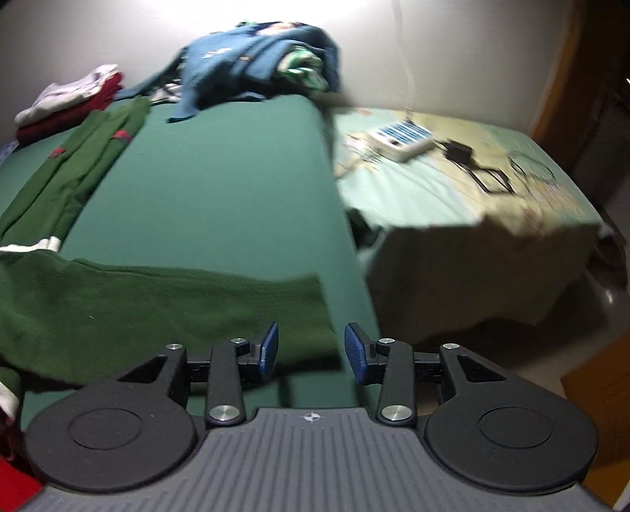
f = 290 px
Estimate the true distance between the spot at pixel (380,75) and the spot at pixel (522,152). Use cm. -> roughly 50.8 cm
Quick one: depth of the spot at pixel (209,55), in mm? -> roughly 417 mm
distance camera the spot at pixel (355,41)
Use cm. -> roughly 60.7 cm
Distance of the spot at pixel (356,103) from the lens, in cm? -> roughly 75.0 cm
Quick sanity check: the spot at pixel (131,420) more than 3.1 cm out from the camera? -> yep
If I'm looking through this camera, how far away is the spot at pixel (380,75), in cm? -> roughly 68.9 cm
